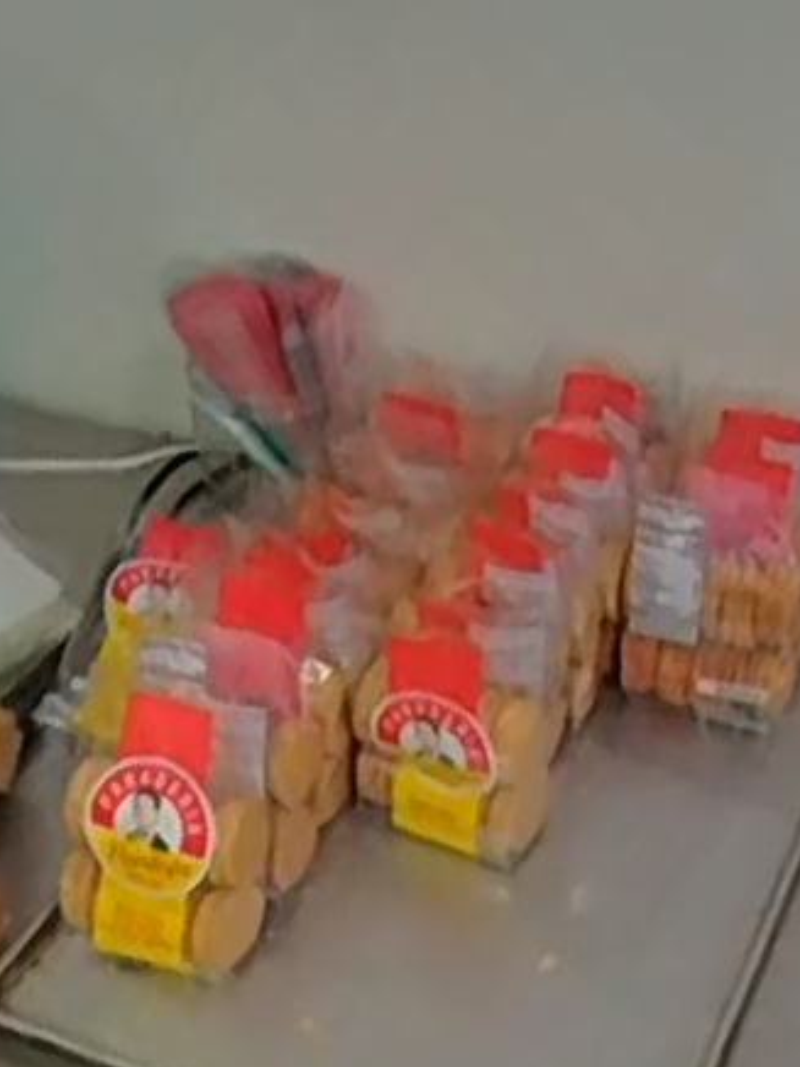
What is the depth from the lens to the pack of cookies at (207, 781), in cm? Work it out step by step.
Opposite edges: (279, 648), (112, 958)
True size across the view: about 16.1 cm
Apparent size = sqrt((279 - 112)^2 + (958 - 648)^2) = 352 px
Focal length: about 1660 px
Distance = focal length * true size / apparent size = 1660 * 16.1 / 352 = 75.9 cm
